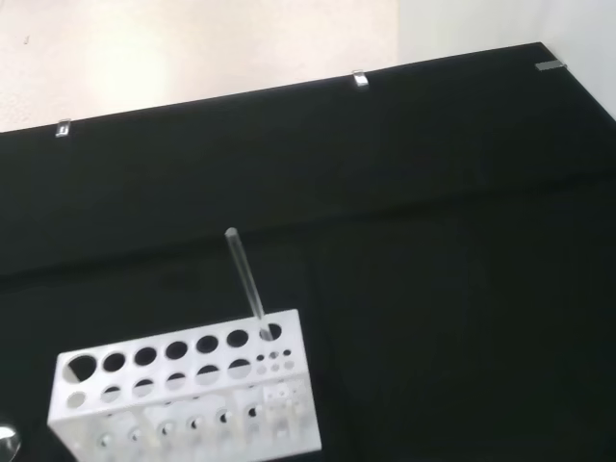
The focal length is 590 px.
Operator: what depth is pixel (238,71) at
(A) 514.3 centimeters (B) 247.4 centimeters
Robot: (B) 247.4 centimeters
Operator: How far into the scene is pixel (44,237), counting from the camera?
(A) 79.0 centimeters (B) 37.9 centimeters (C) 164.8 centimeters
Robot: (A) 79.0 centimeters
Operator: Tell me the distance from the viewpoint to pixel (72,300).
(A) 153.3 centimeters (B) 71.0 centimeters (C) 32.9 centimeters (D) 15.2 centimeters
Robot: (B) 71.0 centimeters
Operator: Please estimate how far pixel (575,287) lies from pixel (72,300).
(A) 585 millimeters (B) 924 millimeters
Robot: (A) 585 millimeters
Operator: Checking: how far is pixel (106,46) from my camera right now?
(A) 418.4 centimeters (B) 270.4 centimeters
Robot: (B) 270.4 centimeters
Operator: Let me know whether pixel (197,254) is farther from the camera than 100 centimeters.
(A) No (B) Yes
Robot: (A) No
